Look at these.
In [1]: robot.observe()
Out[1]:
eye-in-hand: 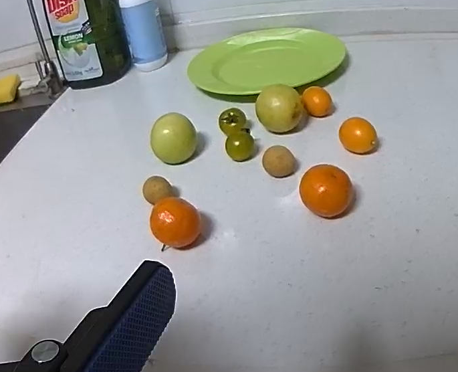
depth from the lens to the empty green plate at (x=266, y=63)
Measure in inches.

22.5 inches

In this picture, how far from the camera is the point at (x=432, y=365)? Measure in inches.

8.2 inches

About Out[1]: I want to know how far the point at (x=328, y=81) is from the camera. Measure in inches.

19.8 inches

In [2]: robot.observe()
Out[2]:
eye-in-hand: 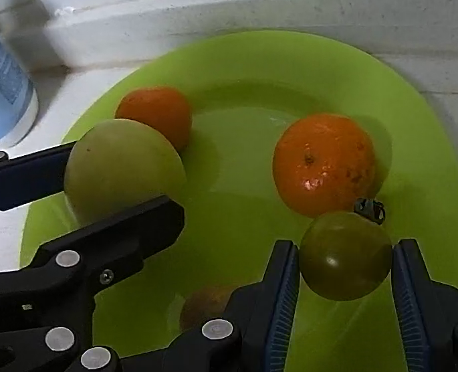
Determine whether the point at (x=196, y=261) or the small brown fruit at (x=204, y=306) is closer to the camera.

the small brown fruit at (x=204, y=306)

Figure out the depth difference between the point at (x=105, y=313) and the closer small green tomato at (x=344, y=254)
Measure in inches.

3.1 inches

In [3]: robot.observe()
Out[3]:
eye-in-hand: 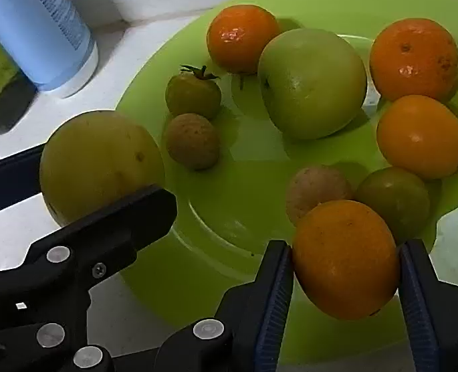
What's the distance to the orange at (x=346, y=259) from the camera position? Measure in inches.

4.2 inches

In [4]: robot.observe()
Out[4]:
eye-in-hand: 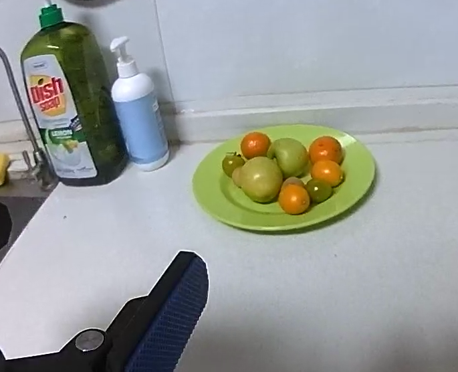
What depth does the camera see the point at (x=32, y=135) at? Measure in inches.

23.9 inches

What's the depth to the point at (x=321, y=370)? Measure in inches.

11.7 inches

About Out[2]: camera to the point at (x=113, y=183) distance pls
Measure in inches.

5.5 inches

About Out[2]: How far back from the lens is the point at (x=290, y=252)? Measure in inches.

4.6 inches

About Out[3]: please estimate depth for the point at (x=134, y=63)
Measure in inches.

11.5 inches

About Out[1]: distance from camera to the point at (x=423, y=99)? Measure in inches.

17.0 inches

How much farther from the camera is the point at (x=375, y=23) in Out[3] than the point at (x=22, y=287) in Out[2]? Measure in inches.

4.5 inches

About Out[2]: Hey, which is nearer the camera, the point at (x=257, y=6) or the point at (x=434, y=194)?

the point at (x=434, y=194)

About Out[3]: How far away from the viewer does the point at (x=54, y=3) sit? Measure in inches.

9.8 inches

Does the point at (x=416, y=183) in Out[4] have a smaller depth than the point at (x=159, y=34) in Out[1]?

yes

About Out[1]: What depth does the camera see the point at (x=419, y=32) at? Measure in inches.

23.1 inches

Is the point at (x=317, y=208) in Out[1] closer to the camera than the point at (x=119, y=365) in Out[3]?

no

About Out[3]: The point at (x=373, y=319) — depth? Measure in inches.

5.2 inches

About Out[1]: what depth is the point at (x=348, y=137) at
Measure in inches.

14.6 inches

